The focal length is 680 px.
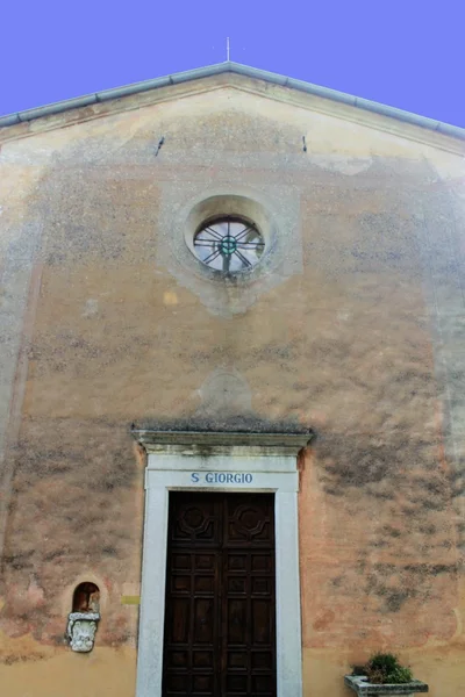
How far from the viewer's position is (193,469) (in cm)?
742

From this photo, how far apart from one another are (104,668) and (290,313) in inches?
170

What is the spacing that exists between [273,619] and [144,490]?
1.89 m

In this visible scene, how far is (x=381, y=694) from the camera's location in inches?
250

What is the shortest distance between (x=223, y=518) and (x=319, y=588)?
1.23 meters

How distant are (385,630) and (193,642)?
1.96m

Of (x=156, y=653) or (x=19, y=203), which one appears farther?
(x=19, y=203)

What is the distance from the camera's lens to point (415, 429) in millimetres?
7746

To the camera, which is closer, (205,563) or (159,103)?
(205,563)

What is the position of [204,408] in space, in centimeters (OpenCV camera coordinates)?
(-32, 67, 767)

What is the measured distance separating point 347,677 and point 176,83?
7661mm

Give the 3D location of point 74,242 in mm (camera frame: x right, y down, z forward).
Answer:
(-1944, -1313, 8445)

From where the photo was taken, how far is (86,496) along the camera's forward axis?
7.26 meters

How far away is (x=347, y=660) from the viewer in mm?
6887

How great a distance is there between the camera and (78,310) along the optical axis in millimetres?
8102

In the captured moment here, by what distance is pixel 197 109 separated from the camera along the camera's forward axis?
944 cm

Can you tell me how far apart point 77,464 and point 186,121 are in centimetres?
487

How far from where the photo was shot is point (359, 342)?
319 inches

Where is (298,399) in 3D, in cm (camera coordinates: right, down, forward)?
(75, 57, 777)

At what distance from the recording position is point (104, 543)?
711 cm

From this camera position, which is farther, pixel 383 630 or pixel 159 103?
pixel 159 103
